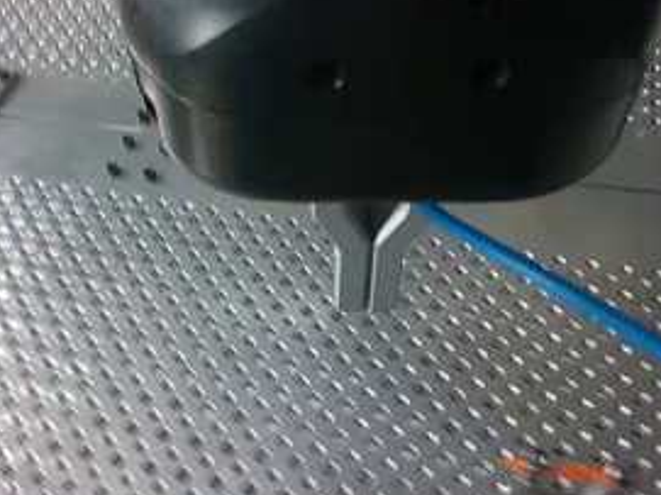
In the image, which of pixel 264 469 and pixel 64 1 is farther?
pixel 64 1

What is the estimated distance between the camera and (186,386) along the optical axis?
0.444 meters

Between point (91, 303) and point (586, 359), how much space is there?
1.029 feet

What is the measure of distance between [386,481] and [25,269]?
28.6 centimetres

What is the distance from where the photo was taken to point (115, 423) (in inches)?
17.05

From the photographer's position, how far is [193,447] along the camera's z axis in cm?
42.6

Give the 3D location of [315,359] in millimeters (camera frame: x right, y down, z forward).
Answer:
(-9, 69, 451)

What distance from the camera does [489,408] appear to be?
43.1 centimetres

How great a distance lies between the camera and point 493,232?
0.503 metres

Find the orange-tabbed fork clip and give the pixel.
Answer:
(559, 476)

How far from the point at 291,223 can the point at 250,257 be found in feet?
0.133

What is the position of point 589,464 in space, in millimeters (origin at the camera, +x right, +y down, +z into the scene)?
(139, 117, 403)

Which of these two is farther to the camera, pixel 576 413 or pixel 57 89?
pixel 57 89

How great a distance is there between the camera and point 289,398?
43.6cm

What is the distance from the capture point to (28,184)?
0.558 metres

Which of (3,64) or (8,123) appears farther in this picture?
(3,64)

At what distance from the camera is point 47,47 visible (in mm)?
661

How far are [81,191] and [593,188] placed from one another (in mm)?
369
